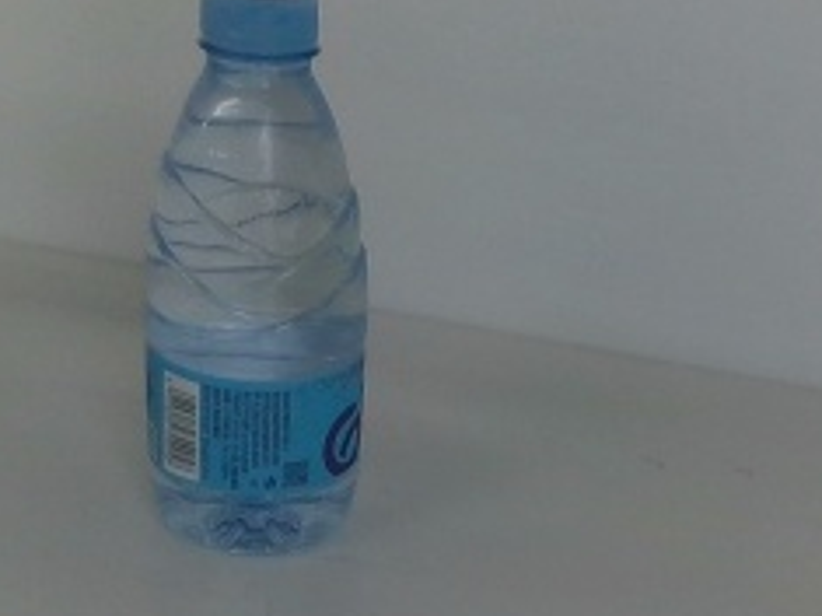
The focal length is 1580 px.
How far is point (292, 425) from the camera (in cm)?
46.0
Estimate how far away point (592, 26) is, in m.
0.604
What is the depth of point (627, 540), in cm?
52.1
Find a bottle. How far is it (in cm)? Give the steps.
Location: (257, 295)
Edge pixels: (148, 267), (365, 267)
Span in pixels = 365 - 148 = 217 px
Actual span ≈ 6.1 cm
Depth = focal length × actual span / span in pixels = 1580 × 6.1 / 217 = 44.4 cm
